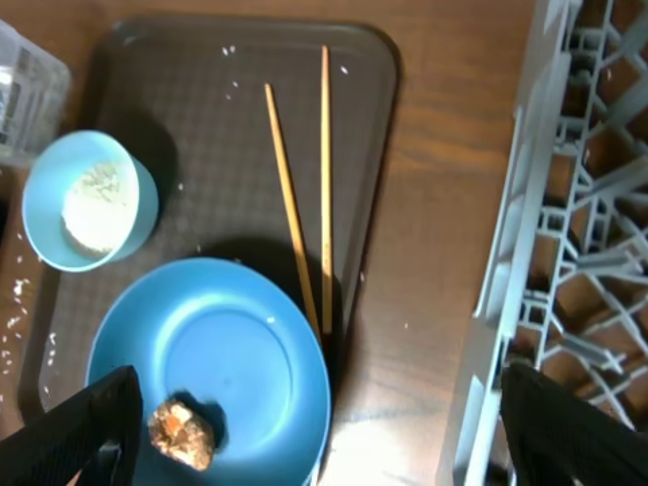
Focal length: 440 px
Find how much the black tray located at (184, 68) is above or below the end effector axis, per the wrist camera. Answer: 4.9 centimeters up in the wrist view.
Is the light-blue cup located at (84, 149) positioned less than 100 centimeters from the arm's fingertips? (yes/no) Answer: yes
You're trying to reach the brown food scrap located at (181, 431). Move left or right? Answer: Left for the brown food scrap located at (181, 431).
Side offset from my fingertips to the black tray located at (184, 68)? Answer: Close to 13.4 centimeters to the left.
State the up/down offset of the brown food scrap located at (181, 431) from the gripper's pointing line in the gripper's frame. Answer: Jog 21.4 centimeters down.
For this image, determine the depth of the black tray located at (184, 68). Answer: It's roughly 40.8 centimeters from the lens.
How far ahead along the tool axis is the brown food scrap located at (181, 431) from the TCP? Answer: I'd say 18.3 centimeters.
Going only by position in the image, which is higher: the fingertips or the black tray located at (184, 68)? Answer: In the image, the black tray located at (184, 68) appears higher than the fingertips.
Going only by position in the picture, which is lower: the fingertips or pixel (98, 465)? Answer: Pixel (98, 465) is lower in the picture.
